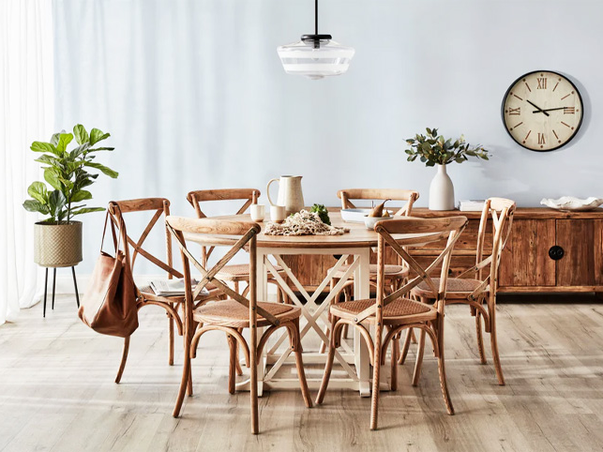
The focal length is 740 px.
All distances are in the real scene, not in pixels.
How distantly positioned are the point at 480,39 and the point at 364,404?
3.00 m

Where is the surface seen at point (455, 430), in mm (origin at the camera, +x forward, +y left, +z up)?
(2721, -564, -752)

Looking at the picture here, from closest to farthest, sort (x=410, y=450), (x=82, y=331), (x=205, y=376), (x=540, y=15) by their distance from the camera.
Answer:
(x=410, y=450)
(x=205, y=376)
(x=82, y=331)
(x=540, y=15)

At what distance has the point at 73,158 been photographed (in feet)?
14.7

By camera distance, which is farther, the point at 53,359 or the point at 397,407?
the point at 53,359

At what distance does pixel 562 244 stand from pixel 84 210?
3020 mm

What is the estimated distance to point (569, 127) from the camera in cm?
504

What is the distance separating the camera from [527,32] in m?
5.02

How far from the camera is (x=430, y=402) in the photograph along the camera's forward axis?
3020 mm

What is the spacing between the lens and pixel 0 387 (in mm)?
3245

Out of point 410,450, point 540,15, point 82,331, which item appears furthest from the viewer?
point 540,15

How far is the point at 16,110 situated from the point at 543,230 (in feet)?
11.3

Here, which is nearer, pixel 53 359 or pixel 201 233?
pixel 201 233

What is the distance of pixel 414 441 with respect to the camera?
2633mm

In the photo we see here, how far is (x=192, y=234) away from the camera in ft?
9.83

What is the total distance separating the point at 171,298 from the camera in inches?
126

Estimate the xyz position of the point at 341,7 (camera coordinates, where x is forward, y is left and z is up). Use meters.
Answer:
(5.04, -0.27, 1.48)

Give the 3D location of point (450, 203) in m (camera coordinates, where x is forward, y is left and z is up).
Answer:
(4.83, -0.97, 0.15)

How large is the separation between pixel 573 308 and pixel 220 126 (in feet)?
8.63

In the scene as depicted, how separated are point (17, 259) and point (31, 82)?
117cm

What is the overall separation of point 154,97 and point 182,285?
87.7 inches

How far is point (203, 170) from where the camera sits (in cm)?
519
